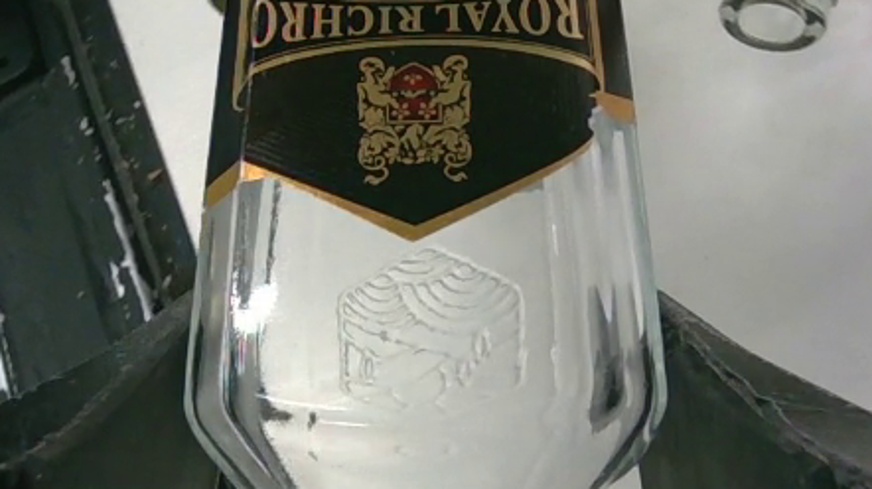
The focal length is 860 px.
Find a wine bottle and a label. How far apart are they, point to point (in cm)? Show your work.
Wine bottle: pixel (429, 363), depth ≈ 10.8 cm
Label: pixel (423, 64), depth ≈ 12.3 cm
Difference across the image ≈ 4.0 cm
Depth difference = 12.3 − 10.8 = 1.5 cm
Distance = √(difference across the image² + depth difference²) = √(4.0² + 1.5²) = 4.3 cm
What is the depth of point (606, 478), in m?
0.111
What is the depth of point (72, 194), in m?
0.351
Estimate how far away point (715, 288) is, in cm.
28.6
